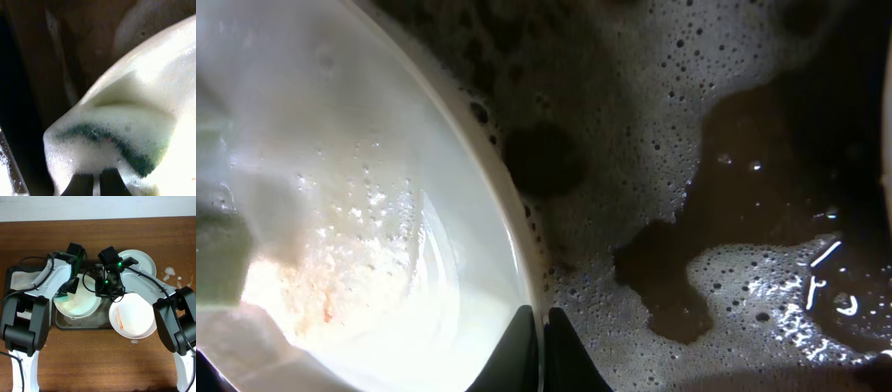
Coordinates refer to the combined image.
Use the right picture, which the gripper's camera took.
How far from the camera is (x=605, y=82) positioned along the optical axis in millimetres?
74

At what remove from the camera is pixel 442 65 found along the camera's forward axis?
3.44 inches

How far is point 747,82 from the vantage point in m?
0.065

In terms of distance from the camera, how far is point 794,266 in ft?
0.238

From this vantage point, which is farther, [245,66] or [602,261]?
[245,66]

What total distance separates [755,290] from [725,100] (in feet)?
0.137

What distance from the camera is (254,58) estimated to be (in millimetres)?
109

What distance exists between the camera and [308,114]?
11.2cm

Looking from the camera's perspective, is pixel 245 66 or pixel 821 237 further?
pixel 245 66

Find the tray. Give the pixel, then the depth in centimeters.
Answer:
(718, 163), 7.1 centimeters

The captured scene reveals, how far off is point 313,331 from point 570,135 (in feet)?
0.457

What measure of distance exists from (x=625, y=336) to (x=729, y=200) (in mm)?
45

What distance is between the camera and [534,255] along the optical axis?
0.315 ft

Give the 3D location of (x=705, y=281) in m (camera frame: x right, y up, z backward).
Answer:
(0.038, -0.020, -0.080)

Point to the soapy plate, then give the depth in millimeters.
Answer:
(359,218), 120 millimeters

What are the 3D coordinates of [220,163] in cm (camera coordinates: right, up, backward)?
(-12.0, 1.2, -13.1)

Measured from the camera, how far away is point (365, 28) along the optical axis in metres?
0.091

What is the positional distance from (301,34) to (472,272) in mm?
84

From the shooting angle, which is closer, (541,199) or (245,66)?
(541,199)
